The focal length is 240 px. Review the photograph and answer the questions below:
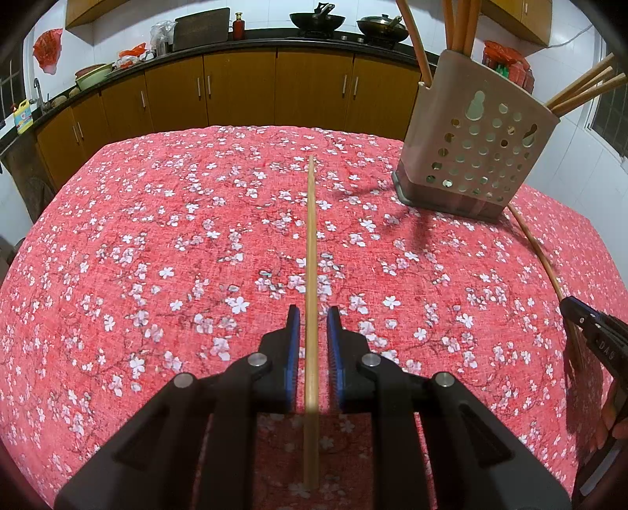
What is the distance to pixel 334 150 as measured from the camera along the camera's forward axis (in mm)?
257

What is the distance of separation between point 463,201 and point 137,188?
1.072ft

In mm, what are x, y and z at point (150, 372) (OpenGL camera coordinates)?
(-88, -63, -98)

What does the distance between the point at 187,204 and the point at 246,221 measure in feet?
0.20

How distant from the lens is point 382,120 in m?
1.16

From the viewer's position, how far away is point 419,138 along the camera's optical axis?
0.17m

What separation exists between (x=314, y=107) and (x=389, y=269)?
48.67 inches

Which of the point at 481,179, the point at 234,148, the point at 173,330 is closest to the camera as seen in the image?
the point at 173,330

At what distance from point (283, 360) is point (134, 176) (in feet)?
0.86

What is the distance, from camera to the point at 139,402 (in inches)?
3.35

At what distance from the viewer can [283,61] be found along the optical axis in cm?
88.9

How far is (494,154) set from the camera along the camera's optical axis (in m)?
0.15

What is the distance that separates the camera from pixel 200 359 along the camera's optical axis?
0.11 metres

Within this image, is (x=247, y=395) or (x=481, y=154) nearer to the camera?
(x=247, y=395)

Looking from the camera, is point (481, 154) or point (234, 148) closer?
point (481, 154)

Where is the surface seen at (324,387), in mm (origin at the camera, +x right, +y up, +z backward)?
(5, -65, -107)

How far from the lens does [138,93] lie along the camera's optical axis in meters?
0.86

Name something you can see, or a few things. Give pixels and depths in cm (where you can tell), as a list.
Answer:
- yellow bottle (23, 119)
- red floral tablecloth (156, 243): 15.3 cm
- table before wooden cabinets (242, 215): 17.7 cm
